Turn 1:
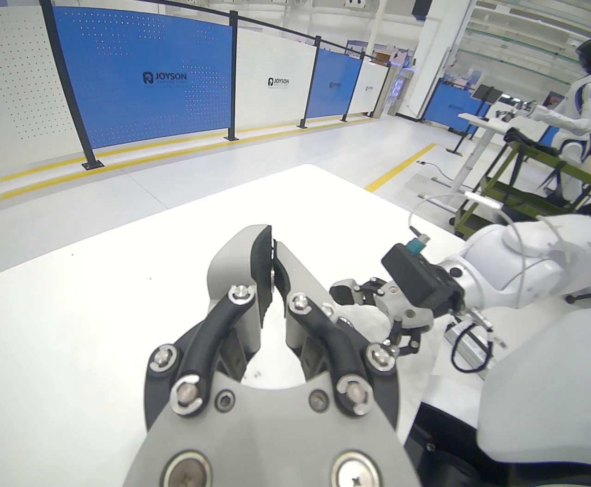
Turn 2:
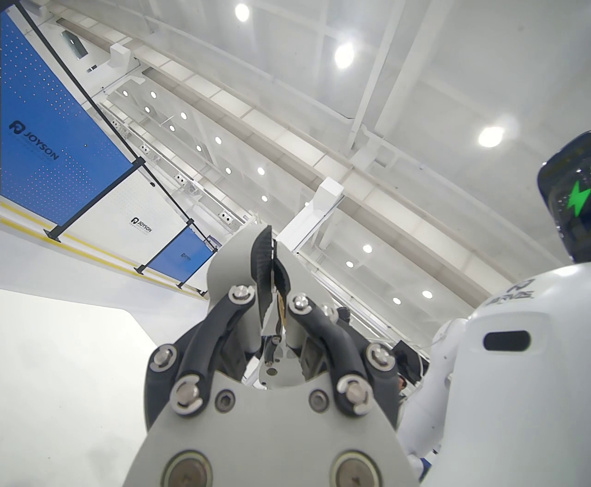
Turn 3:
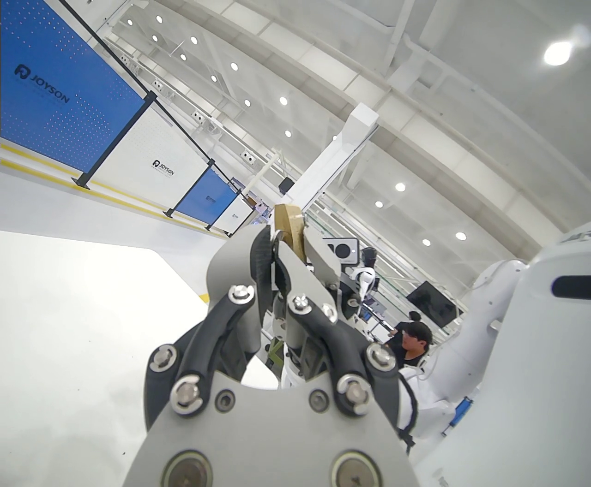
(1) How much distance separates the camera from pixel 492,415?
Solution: 0.27 meters
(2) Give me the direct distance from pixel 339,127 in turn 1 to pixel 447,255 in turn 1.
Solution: 3.69 meters
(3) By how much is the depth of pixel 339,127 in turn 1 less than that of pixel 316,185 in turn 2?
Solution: 1.91 meters
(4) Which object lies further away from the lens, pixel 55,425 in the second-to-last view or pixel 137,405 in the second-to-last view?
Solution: Pixel 137,405 in the second-to-last view
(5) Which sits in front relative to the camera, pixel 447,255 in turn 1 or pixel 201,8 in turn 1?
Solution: Pixel 447,255 in turn 1
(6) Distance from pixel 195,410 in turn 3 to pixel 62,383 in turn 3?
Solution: 0.32 meters
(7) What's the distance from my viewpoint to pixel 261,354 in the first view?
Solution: 0.31 meters
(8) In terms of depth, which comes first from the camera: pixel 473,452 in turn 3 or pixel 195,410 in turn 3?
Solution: Pixel 195,410 in turn 3
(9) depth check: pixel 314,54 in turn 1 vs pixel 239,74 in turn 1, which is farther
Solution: Pixel 314,54 in turn 1
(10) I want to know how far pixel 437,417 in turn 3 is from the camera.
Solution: 0.42 meters
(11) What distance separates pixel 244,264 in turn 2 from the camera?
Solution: 0.10 meters
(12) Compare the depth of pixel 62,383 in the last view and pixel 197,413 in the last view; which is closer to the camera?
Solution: Pixel 197,413 in the last view
